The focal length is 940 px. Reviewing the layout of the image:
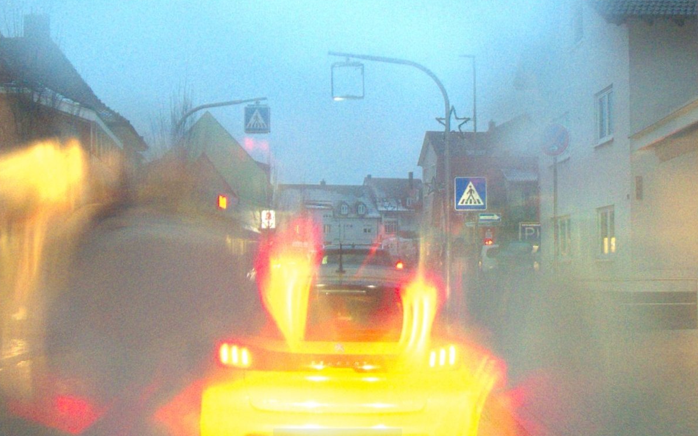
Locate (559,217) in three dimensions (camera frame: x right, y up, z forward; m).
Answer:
(6.21, 0.01, 27.63)

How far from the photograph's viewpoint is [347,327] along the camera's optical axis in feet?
17.6

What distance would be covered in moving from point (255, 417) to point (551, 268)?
24.1 m

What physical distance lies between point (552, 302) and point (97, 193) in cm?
1834

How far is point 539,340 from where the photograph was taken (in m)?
15.4

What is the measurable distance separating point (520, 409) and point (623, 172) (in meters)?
13.9

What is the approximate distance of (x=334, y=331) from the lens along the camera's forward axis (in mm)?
5420

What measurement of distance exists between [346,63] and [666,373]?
13.2 metres

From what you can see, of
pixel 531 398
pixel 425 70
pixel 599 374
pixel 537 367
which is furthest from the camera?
pixel 425 70

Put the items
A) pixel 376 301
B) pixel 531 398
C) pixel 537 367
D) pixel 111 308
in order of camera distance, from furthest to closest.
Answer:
1. pixel 111 308
2. pixel 537 367
3. pixel 531 398
4. pixel 376 301

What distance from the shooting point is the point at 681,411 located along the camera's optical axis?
27.9 ft

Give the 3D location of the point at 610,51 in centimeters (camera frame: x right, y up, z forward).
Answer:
(634, 385, 2286)

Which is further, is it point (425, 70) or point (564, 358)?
point (425, 70)

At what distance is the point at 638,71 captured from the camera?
840 inches

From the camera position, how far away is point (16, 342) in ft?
59.7

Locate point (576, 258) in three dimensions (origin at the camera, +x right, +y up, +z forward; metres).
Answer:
(6.25, -1.06, 25.67)

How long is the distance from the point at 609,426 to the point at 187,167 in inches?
1066

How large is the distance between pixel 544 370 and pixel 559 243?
16882 mm

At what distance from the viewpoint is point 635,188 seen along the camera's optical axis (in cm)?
2123

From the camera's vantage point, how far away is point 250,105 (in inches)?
1130

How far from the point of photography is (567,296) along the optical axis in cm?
2637

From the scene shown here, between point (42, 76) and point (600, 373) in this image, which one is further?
point (42, 76)
